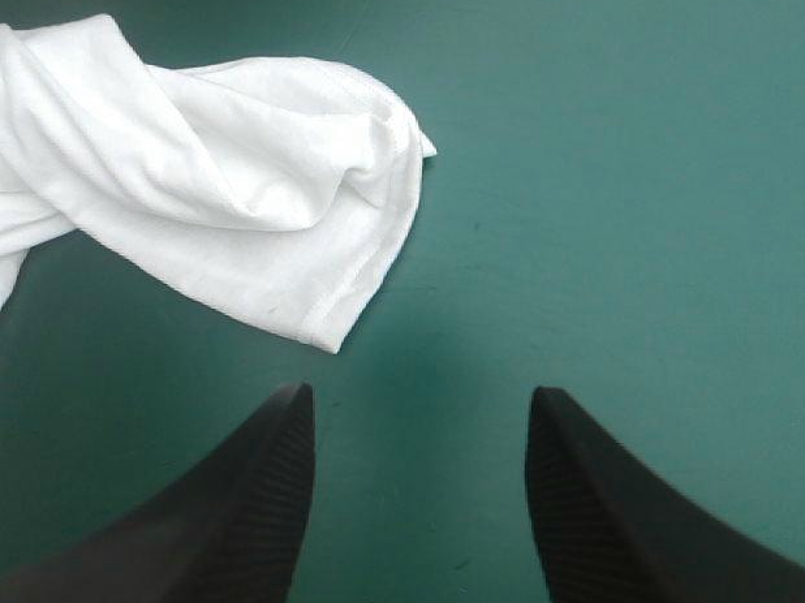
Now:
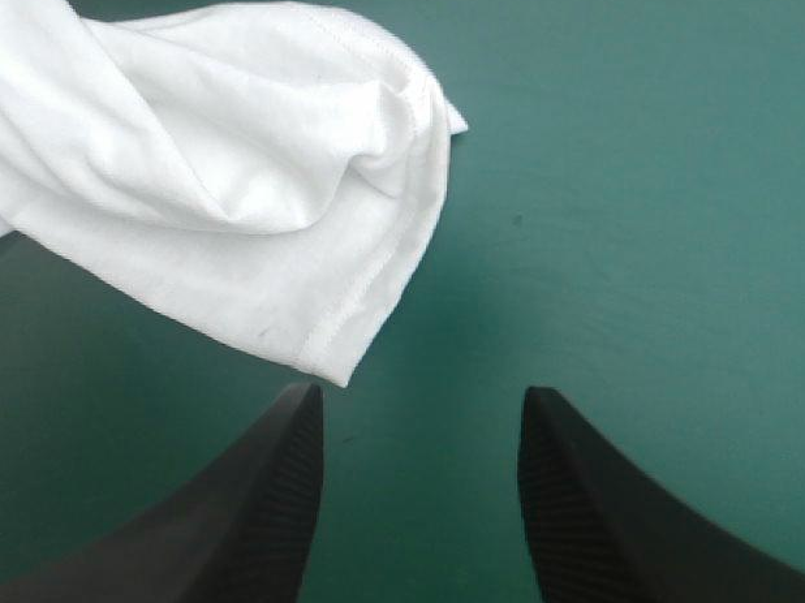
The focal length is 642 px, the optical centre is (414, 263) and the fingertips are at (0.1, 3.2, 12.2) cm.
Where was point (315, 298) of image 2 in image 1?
[314, 284]
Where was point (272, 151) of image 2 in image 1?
[286, 166]
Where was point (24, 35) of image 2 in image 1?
[99, 75]
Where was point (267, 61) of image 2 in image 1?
[284, 99]
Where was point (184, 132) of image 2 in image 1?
[218, 151]
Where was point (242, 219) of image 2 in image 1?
[261, 216]
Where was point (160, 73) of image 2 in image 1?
[203, 105]
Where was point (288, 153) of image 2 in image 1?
[299, 166]
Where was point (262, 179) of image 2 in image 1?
[277, 187]
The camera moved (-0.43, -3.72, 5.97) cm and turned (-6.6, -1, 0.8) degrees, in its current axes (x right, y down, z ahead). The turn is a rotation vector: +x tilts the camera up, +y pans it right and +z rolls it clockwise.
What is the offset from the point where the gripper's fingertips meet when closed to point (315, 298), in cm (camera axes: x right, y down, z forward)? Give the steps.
In image 1: (314, 284)
Lens distortion: small
With the camera's turn undone = (314, 284) rotated by (6.6, 1, -0.8) degrees = (325, 211)
Disparity in y = 211 − 298 = -87 px
Pixels from centre = 211 − 263 = -52 px
Depth = (focal length × move down − pixels from centre × move ahead) ÷ disparity = (642 × (-3.72) − (-52) × 5.97) ÷ (-87) = (-2388.24 − (-310.44)) ÷ (-87) = -2077.8 ÷ (-87) = 23.9 cm
Right of the camera = (x − centre x) × depth ÷ focal length = (315 − 414) × 23.9 ÷ 642 = -3.7 cm
Down from the camera = (y − centre y) × depth ÷ focal length = (298 − 263) × 23.9 ÷ 642 = 1.3 cm
From the fingertips = (right, down, depth) − fingertips = (-3.7, 1.3, 23.9) − (0.1, 3.2, 12.2) = (-3.8, -1.9, 11.7) cm
Would closing now pinch that exact spot? no
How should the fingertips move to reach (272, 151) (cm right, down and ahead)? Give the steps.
In image 1: (286, 166)
Lens distortion: small
With the camera's turn undone = (286, 166) rotated by (6.6, 1, -0.8) degrees = (293, 91)
Disparity in y = 91 − 151 = -60 px
Pixels from centre = 91 − 263 = -172 px
Depth = (focal length × move down − pixels from centre × move ahead) ÷ disparity = (642 × (-3.72) − (-172) × 5.97) ÷ (-60) = (-2388.24 − (-1026.84)) ÷ (-60) = -1361.4 ÷ (-60) = 22.7 cm
Right of the camera = (x − centre x) × depth ÷ focal length = (272 − 414) × 22.7 ÷ 642 = -5.0 cm
Down from the camera = (y − centre y) × depth ÷ focal length = (151 − 263) × 22.7 ÷ 642 = -4.0 cm
From the fingertips = (right, down, depth) − fingertips = (-5.0, -4.0, 22.7) − (0.1, 3.2, 12.2) = (-5.1, -7.2, 10.5) cm
Would closing now pinch that exact spot? no
